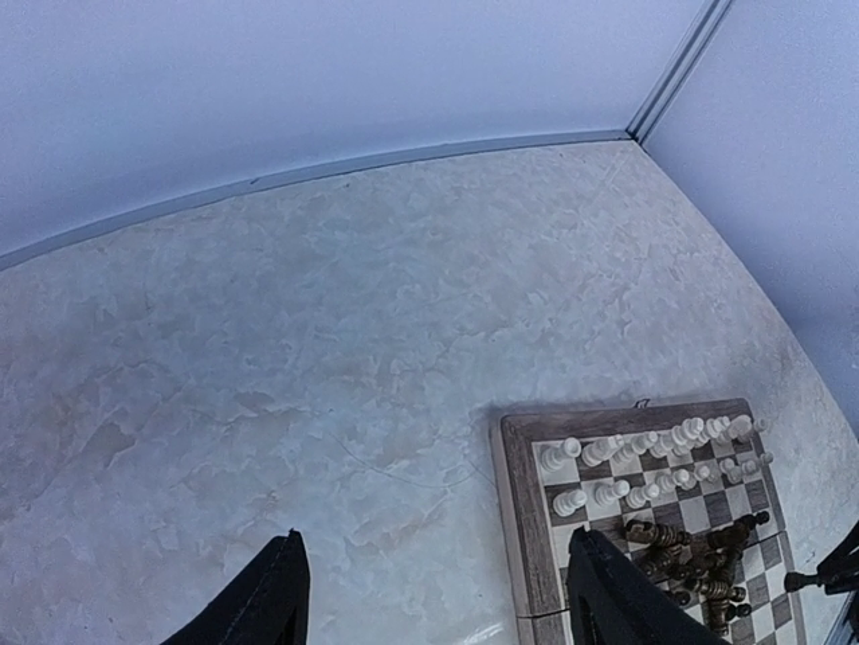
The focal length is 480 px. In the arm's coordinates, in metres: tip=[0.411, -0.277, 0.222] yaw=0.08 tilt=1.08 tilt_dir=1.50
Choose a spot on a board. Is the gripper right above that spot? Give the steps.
Board: pixel (538, 536)
Spot straight below the gripper: (347, 593)
Offset right in the picture ≈ 0.122 m
Offset up in the picture ≈ 0.034 m
Picture right, in the arm's axes = (cos(yaw), sin(yaw)) = (cos(0.08), sin(0.08)) = (0.997, 0.080)
Picture up, in the arm's axes = (-sin(yaw), cos(yaw)) = (-0.080, 0.997)
Move = offset right × picture right + offset up × picture up = 0.122 × (0.997, 0.080) + 0.034 × (-0.080, 0.997) = (0.119, 0.044) m
Target = tip + move = (0.411, -0.277) + (0.119, 0.044) = (0.530, -0.233) m
Distance to move = √(0.119² + 0.044²) = 0.127 m
Lined up (within 0.02 m)? 0.127 ≥ 0.02, so no
